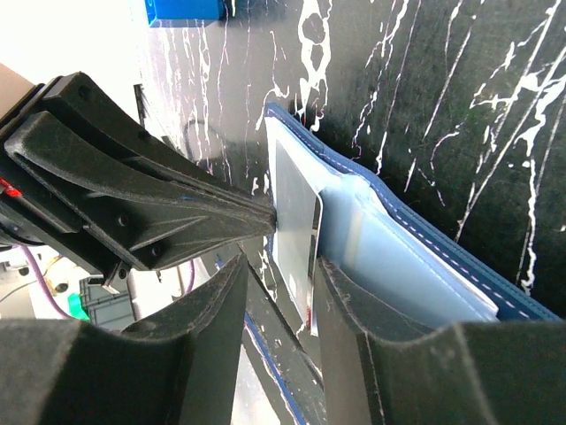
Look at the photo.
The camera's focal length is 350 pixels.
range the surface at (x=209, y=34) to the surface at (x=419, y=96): 0.202 metres.
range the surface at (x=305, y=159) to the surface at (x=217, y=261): 0.282 metres.
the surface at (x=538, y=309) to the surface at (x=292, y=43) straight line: 0.138 metres.
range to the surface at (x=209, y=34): 0.252 metres.
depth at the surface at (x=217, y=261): 0.396 metres.
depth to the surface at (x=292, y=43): 0.157 metres.
